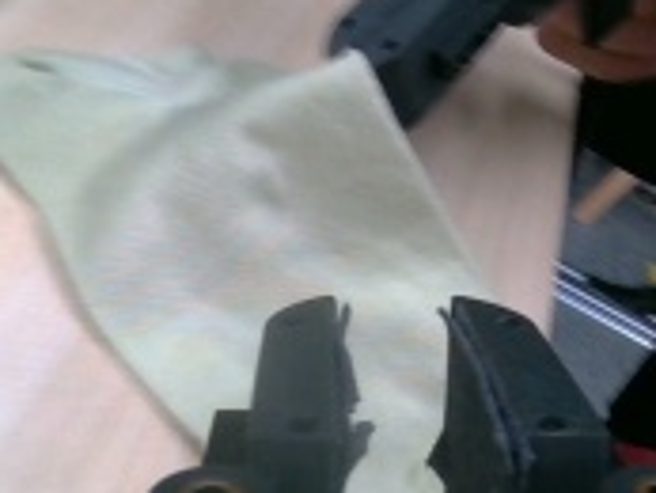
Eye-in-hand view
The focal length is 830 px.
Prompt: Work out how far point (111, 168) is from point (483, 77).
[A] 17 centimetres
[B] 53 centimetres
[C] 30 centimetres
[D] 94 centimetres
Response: A

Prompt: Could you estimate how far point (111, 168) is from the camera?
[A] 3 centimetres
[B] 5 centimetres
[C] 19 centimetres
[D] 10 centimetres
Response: C

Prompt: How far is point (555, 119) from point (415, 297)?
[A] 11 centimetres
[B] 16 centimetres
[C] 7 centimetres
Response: B

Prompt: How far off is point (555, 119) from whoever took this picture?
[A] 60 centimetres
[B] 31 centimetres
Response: B

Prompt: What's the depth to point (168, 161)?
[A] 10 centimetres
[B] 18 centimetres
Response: B

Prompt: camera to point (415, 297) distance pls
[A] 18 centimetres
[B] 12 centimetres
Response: A

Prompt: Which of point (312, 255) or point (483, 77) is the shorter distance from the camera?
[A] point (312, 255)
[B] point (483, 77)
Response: A

